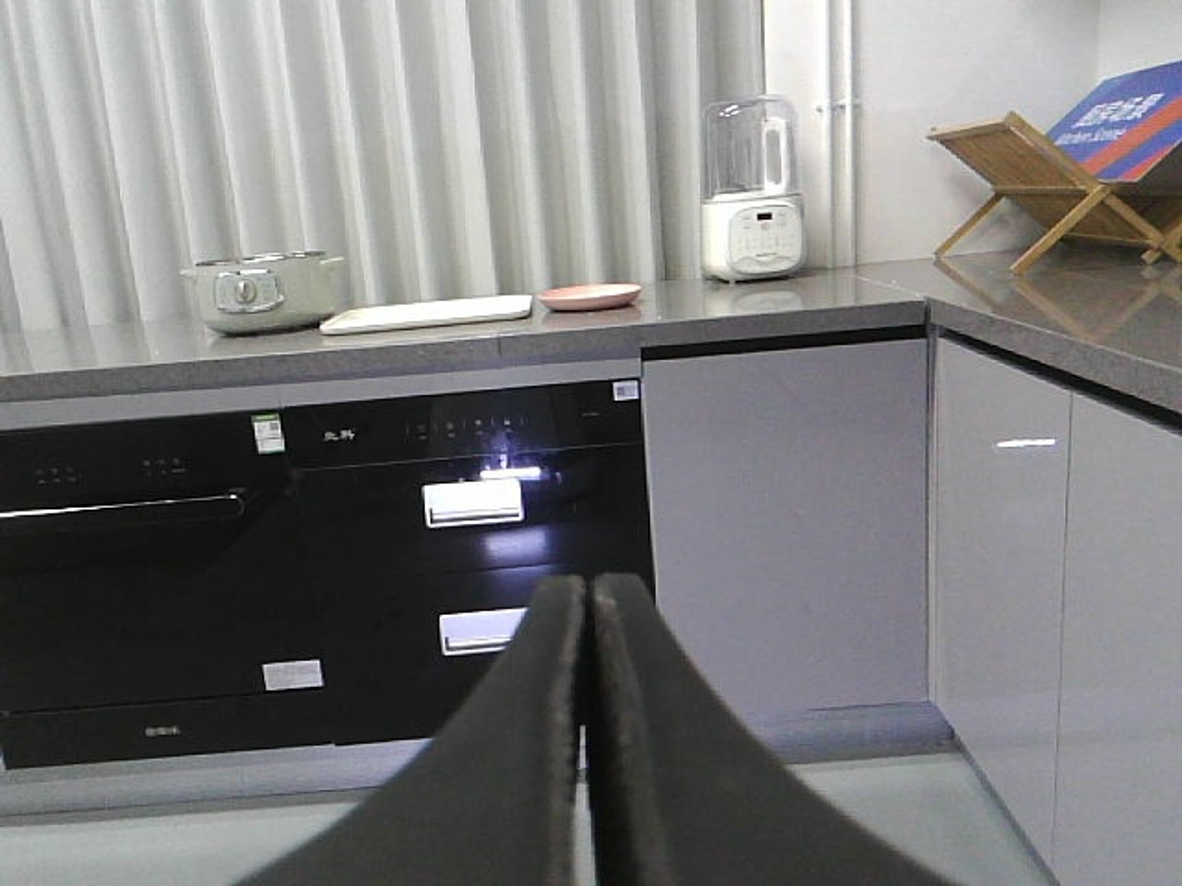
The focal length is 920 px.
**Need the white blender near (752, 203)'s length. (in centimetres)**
Around 35.7 centimetres, longest side.

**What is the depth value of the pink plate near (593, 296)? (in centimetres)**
163.7 centimetres from the camera.

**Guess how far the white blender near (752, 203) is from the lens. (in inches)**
It's 71.9 inches away.

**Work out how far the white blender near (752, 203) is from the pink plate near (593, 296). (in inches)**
Straight line: 16.6 inches.

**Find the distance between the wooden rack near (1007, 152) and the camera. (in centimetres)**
170.2 centimetres.

